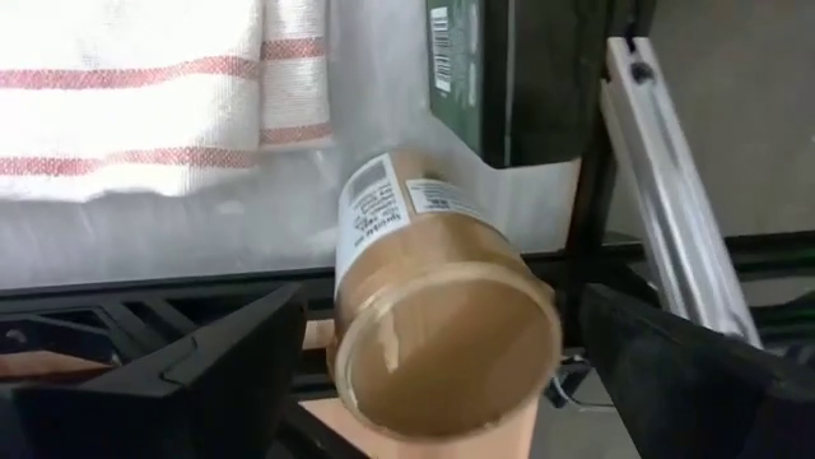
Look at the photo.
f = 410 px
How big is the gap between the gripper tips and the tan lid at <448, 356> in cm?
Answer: about 1.5 centimetres
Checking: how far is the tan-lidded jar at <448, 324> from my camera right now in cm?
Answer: about 10.7 centimetres
